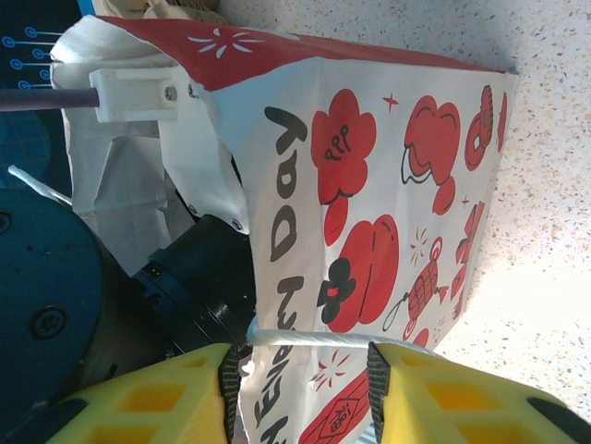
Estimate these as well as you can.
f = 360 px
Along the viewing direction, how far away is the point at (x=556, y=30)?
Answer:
23.4cm
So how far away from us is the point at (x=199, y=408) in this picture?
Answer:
6.2cm
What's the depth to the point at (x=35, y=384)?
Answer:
6.3cm
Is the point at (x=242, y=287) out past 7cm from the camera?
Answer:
Yes
